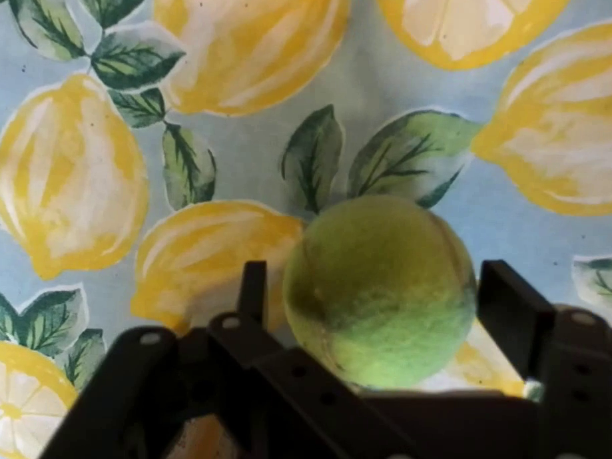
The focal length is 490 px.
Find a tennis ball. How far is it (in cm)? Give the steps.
Location: (379, 288)
Edges: (298, 241), (462, 342)
Apparent span = √((462 − 298)² + (342 − 241)²) = 193 px
Actual span ≈ 5.8 cm
Depth = focal length × actual span ÷ apparent span = 490 × 5.8 ÷ 193 = 14.7 cm
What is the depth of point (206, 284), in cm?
21.8
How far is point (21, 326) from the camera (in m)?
0.239
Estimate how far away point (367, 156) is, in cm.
19.0
